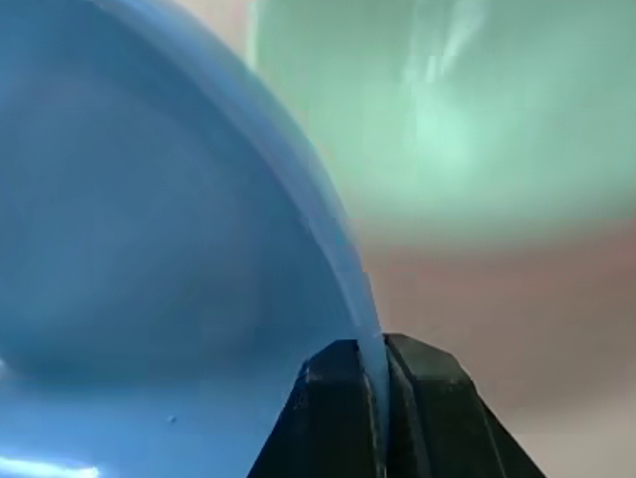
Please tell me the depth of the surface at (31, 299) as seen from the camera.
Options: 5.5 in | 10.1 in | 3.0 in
5.5 in
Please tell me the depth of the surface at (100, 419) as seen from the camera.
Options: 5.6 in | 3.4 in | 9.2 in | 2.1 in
5.6 in
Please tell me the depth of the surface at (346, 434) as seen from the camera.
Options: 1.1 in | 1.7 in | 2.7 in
2.7 in
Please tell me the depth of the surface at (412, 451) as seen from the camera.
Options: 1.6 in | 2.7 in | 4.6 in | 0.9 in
2.7 in
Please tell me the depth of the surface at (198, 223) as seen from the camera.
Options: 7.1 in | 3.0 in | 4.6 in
4.6 in
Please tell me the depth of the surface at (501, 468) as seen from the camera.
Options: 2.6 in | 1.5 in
2.6 in
